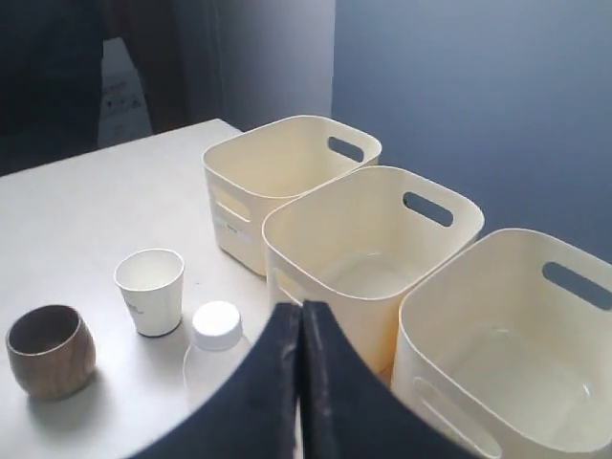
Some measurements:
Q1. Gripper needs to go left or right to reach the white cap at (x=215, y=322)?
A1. left

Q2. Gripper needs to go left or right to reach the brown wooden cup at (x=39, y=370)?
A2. left

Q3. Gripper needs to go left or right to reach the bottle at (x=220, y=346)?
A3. left

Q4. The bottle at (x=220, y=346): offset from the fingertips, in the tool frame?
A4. left: 6.3 cm; down: 15.9 cm; forward: 20.9 cm

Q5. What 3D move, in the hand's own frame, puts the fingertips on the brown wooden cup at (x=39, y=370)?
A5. left: 24.3 cm; down: 22.3 cm; forward: 26.3 cm

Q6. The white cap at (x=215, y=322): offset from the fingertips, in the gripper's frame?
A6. left: 6.8 cm; down: 14.5 cm; forward: 22.2 cm

